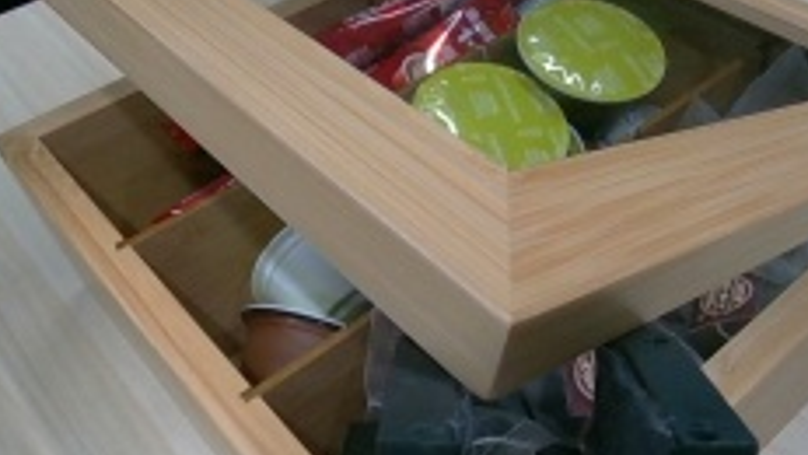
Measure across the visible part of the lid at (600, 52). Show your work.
True span ≈ 5.2 cm
Edges: (519, 26), (662, 73)
Apparent span = √((662 - 519)² + (73 - 26)²) = 151 px
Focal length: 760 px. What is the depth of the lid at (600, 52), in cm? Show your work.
Distance from the camera = focal length · true span / apparent span = 760 · 5.2 / 151 = 26.2 cm
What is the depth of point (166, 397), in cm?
27.2
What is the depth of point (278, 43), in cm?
13.6
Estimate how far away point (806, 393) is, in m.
0.238
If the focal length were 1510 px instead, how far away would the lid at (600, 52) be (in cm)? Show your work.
Distance from the camera = focal length · true span / apparent span = 1510 · 5.2 / 151 = 52.0 cm
